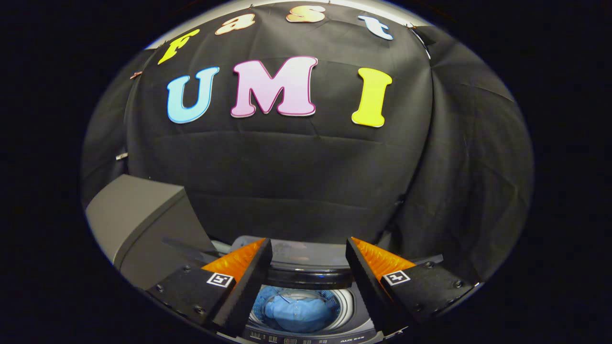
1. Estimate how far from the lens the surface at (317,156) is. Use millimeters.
approx. 691 mm
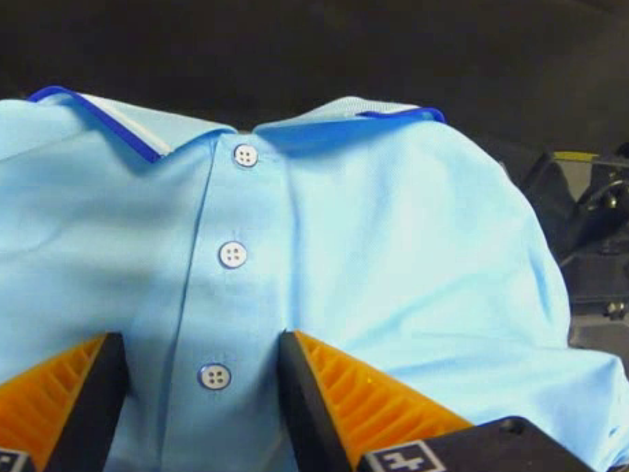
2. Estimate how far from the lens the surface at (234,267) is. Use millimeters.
approx. 145 mm
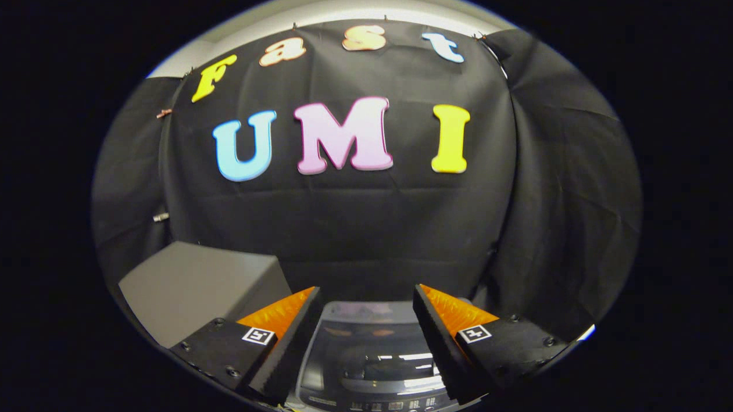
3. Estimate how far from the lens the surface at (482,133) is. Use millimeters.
approx. 665 mm
